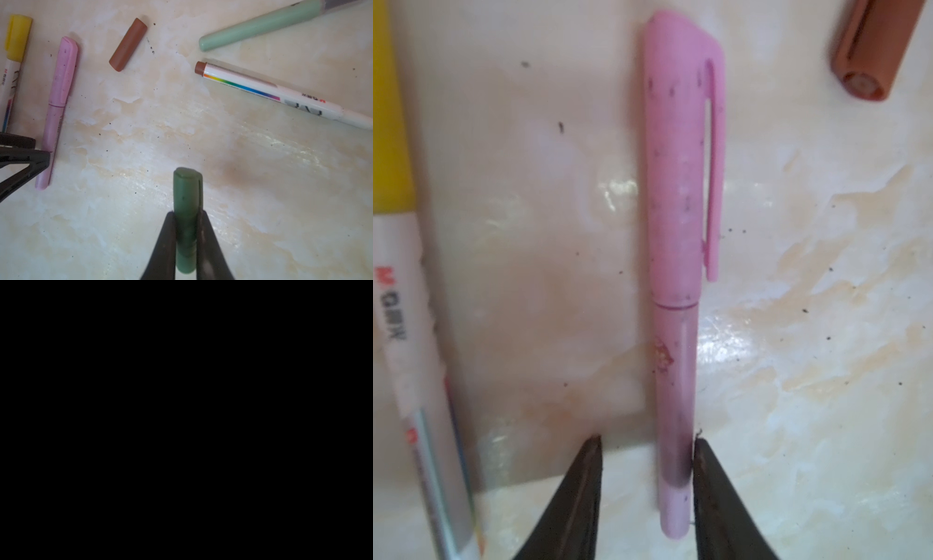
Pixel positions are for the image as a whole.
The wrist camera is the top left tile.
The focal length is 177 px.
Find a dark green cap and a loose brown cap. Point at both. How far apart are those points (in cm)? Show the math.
Dark green cap: pixel (187, 188), depth ≈ 8.5 cm
Loose brown cap: pixel (128, 44), depth ≈ 14.3 cm
Offset in the image plane ≈ 10.0 cm
Depth offset = 14.3 - 8.5 = 5.8 cm
Straight-line distance = √(offset in the image plane² + depth offset²) = √(10.0² + 5.8²) = 11.6 cm
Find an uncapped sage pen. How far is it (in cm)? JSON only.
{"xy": [272, 20], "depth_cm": 12.1}
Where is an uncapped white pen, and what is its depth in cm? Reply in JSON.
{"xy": [286, 97], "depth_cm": 12.0}
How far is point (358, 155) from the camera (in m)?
0.121
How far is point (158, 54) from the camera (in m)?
0.148
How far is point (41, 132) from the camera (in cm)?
17.7
